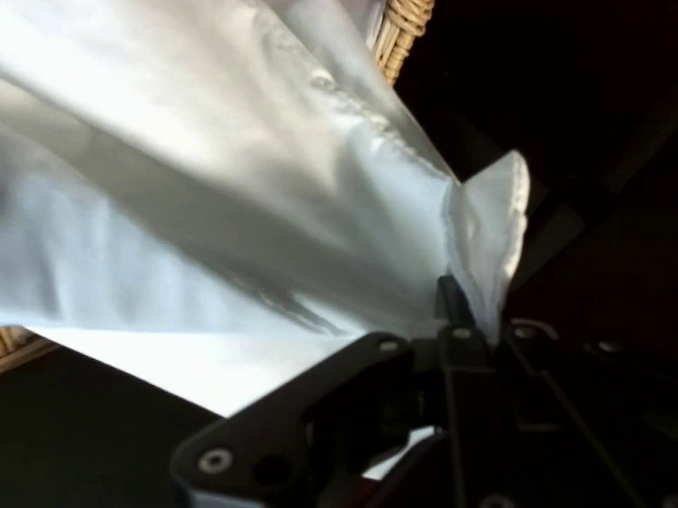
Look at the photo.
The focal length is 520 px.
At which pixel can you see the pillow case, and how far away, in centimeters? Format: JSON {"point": [248, 190], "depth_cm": 20.5}
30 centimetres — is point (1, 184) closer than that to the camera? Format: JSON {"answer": true}
